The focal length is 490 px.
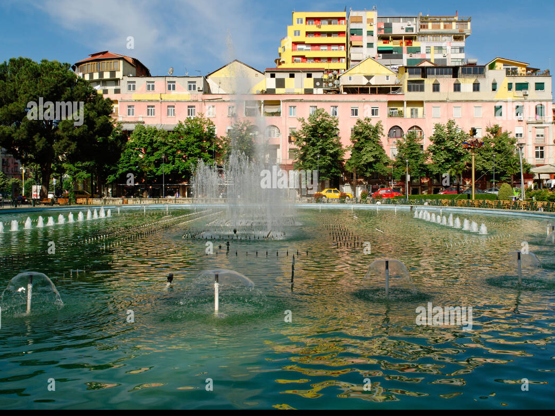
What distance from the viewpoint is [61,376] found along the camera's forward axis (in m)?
5.76

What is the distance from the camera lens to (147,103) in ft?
195

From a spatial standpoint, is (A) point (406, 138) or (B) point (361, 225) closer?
(B) point (361, 225)

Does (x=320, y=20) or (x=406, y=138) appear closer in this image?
(x=406, y=138)

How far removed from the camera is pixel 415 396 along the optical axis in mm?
5115

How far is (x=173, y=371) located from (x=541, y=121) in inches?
2480

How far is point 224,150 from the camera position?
56892mm

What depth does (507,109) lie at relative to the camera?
58536mm

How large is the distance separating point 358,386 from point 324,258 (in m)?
9.22

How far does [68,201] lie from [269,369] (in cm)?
4461

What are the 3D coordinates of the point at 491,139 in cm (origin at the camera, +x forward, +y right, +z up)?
(5613, 2482, 799)

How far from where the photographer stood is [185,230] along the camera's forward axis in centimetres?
2296

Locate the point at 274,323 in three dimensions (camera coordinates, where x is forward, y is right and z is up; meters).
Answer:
(7.85, -0.04, -1.85)

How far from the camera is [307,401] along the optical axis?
5055 millimetres

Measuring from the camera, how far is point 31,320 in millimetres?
8148

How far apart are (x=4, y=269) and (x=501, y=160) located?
53.4m

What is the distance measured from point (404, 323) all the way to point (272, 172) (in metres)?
43.3

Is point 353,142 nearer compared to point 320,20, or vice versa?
point 353,142

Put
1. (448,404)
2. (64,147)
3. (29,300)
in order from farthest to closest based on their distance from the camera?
(64,147) → (29,300) → (448,404)

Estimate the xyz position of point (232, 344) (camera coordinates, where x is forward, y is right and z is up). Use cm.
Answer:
(684, -63, -190)

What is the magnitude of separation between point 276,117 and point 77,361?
55.1 meters

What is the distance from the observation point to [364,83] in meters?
61.2

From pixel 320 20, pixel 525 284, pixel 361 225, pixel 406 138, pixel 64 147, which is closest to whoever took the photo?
pixel 525 284
